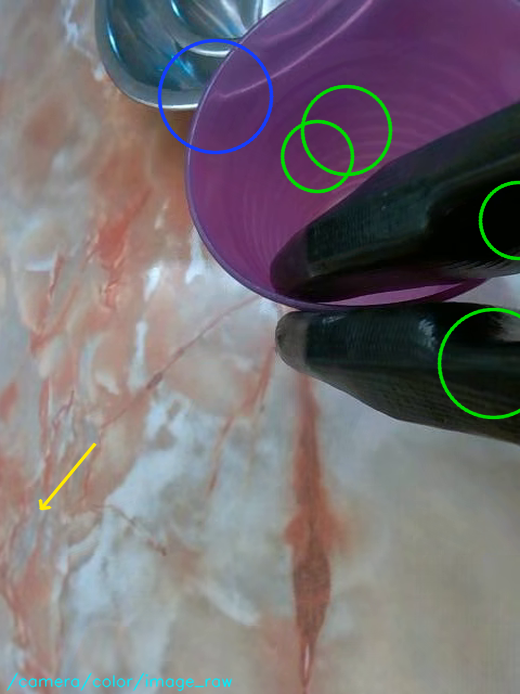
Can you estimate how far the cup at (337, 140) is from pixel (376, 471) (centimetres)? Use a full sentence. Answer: A straight line from pixel (376, 471) to the cup at (337, 140) would be 11.6 cm long.
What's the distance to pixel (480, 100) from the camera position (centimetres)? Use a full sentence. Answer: In this image, the depth of pixel (480, 100) is roughly 10.5 cm.
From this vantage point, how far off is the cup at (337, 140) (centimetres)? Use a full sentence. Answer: The cup at (337, 140) appears at a camera distance of 13.0 cm.
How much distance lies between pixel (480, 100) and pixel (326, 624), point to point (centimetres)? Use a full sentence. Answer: Taking depth into account, pixel (480, 100) and pixel (326, 624) are 17.9 cm apart.
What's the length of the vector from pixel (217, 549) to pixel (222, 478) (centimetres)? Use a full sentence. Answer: A straight line from pixel (217, 549) to pixel (222, 478) would be 3.1 cm long.
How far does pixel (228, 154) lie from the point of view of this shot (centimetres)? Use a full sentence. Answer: Measured from the camera, pixel (228, 154) is 11.4 cm away.
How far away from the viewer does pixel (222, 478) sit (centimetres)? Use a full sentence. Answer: The camera is separated from pixel (222, 478) by 20.0 cm.
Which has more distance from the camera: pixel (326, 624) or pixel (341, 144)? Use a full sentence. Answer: Looking at pixel (341, 144) and pixel (326, 624), the one further back is pixel (326, 624).
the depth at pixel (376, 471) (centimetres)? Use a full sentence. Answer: The photo places pixel (376, 471) at a depth of 16.6 cm.
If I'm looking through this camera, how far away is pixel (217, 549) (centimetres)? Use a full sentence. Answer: The estimated depth of pixel (217, 549) from the camera is 19.6 cm.
